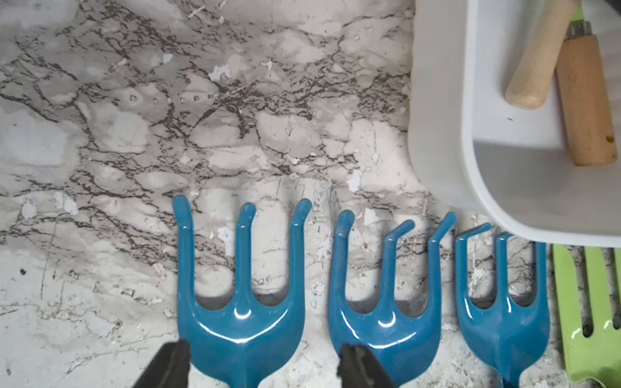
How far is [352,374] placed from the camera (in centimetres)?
8.8

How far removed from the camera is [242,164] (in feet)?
0.680

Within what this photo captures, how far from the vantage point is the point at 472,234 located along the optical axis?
0.244 metres

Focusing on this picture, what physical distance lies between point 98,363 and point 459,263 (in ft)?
0.724

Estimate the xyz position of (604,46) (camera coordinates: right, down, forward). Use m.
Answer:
(0.199, -0.097, 0.271)

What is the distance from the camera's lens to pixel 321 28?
0.217 metres

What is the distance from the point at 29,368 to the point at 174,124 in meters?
0.138

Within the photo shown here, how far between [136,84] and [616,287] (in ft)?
1.172

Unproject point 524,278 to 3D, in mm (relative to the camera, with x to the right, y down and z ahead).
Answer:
(144, 52, 280)

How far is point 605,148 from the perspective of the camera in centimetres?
25.8

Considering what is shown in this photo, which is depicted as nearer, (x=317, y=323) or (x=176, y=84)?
(x=176, y=84)

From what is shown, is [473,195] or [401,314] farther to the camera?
[401,314]

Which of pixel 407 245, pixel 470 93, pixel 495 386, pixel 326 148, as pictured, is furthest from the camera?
pixel 495 386

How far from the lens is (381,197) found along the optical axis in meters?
0.239

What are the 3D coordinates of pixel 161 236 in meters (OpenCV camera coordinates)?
(-0.082, 0.022, 0.195)

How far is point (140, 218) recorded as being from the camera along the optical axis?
0.191m

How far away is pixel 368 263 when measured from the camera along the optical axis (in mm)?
239

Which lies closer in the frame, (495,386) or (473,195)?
(473,195)

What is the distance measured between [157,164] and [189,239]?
42 millimetres

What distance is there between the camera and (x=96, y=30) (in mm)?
175

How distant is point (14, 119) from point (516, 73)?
0.294m

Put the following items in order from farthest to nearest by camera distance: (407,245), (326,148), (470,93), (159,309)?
1. (407,245)
2. (326,148)
3. (159,309)
4. (470,93)

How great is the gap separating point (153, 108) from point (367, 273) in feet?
0.517
